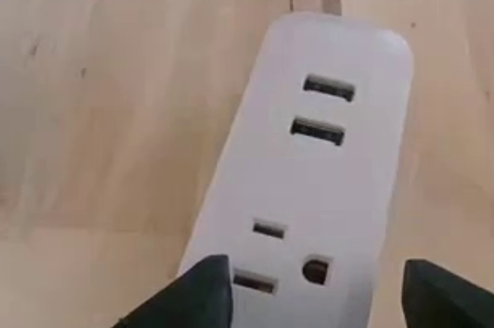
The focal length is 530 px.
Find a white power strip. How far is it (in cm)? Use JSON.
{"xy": [292, 217], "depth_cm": 11.7}
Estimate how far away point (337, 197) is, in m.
0.12
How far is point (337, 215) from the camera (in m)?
0.12
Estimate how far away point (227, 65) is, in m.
0.20
